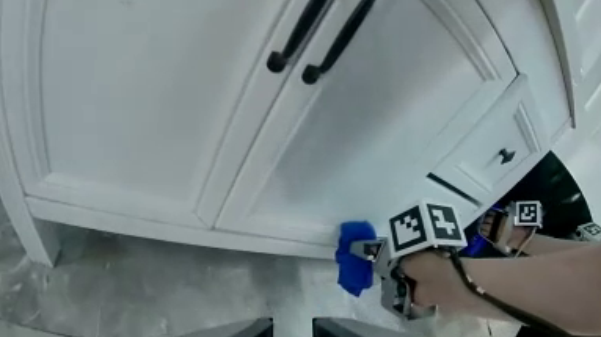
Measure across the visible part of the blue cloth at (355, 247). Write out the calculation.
True size ≈ 13.9 cm
Endpoints: (352, 293), (357, 221)
Apparent size = √((357 - 352)² + (293 - 221)²) = 72 px
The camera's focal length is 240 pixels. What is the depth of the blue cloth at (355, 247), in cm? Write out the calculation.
Distance from the camera = focal length · true size / apparent size = 240 · 13.9 / 72 = 46.3 cm
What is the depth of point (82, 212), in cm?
28.0
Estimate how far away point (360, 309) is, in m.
0.676
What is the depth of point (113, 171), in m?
0.251
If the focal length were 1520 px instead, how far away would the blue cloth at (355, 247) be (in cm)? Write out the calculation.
Distance from the camera = focal length · true size / apparent size = 1520 · 13.9 / 72 = 293.4 cm
